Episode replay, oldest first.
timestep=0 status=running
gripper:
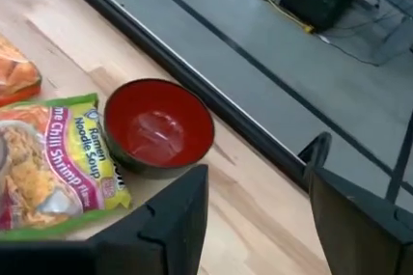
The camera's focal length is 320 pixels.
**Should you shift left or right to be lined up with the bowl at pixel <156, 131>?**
Left

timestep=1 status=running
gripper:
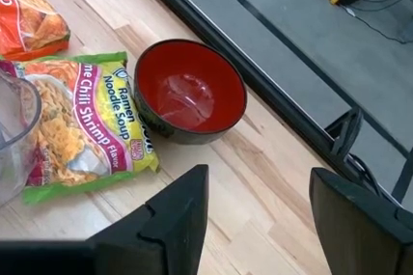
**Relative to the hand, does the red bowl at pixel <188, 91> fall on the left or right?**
Left

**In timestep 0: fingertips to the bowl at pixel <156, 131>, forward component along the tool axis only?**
9.0 inches

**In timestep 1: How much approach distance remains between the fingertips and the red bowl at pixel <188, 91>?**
9.3 inches

